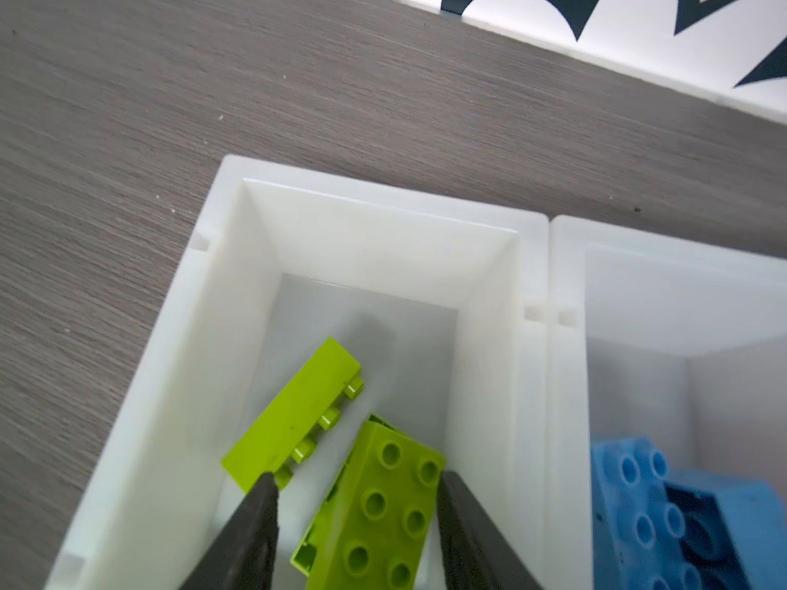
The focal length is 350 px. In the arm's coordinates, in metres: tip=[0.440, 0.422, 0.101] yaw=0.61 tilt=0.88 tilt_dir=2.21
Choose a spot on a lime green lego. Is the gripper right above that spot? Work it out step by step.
Lime green lego: pixel (301, 411)
Going straight down, the gripper lands at: (361, 478)
Error right in the image: about -0.024 m
Error up in the image: about 0.023 m
Image right, in the arm's axes = (cos(yaw), sin(yaw)) = (cos(0.61), sin(0.61)) = (0.820, 0.573)
Image up, in the arm's axes = (-sin(yaw), cos(yaw)) = (-0.573, 0.820)
Move = error right * image right + error up * image up = -0.024 * (0.820, 0.573) + 0.023 * (-0.573, 0.820) = (-0.033, 0.005) m
Goal = tip + move = (0.440, 0.422) + (-0.033, 0.005) = (0.407, 0.427) m
Distance to move = sqrt((-0.033)^2 + 0.005^2) = 0.033 m
Lined up (within 0.02 m)? 0.033 >= 0.02, so no
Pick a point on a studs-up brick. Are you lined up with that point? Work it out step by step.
Studs-up brick: pixel (640, 565)
Going straight down, the gripper lands at: (361, 478)
Error right in the image: about 0.087 m
Error up in the image: about -0.023 m
Image right, in the arm's axes = (cos(yaw), sin(yaw)) = (cos(0.61), sin(0.61)) = (0.820, 0.573)
Image up, in the arm's axes = (-sin(yaw), cos(yaw)) = (-0.573, 0.820)
Move = error right * image right + error up * image up = 0.087 * (0.820, 0.573) + (-0.023) * (-0.573, 0.820) = (0.085, 0.031) m
Goal = tip + move = (0.440, 0.422) + (0.085, 0.031) = (0.525, 0.453) m
Distance to move = sqrt(0.085^2 + 0.031^2) = 0.090 m
Lined up (within 0.02 m)? 0.090 >= 0.02, so no
